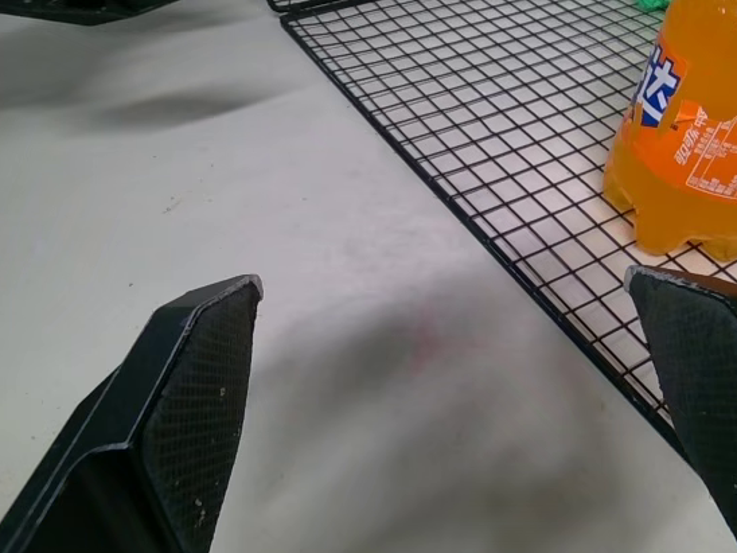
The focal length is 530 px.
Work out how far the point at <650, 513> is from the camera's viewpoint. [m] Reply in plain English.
Looking through the camera, the point at <650, 513> is about 0.129 m away.
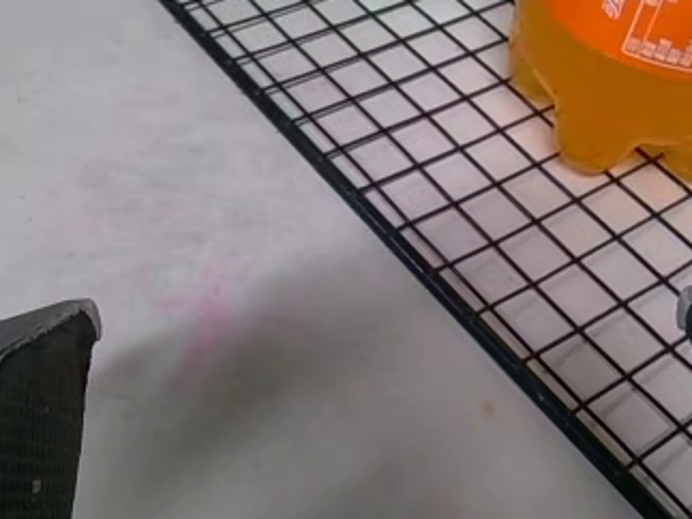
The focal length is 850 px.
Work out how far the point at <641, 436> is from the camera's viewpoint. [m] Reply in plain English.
Looking through the camera, the point at <641, 436> is about 0.151 m away.
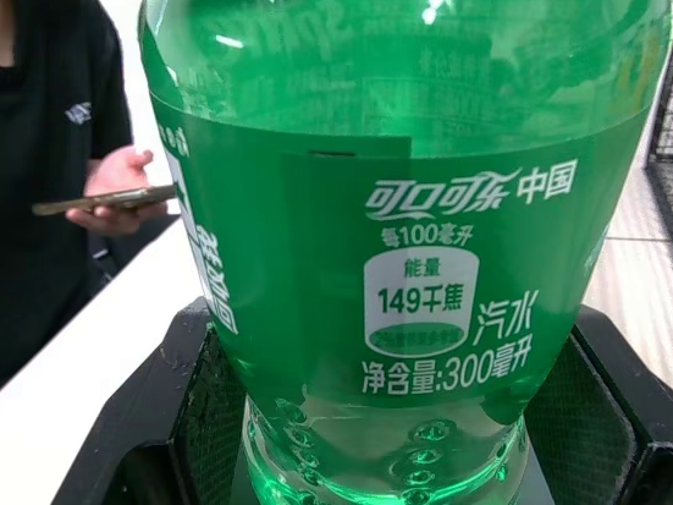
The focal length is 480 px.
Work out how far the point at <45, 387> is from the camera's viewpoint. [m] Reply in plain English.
Looking through the camera, the point at <45, 387> is about 0.275 m away.
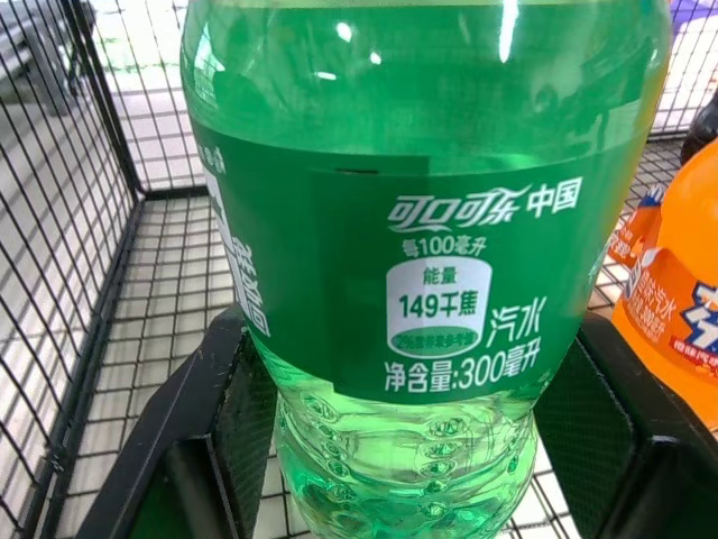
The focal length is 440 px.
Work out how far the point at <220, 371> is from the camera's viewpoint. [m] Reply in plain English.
Looking through the camera, the point at <220, 371> is about 0.066 m away.
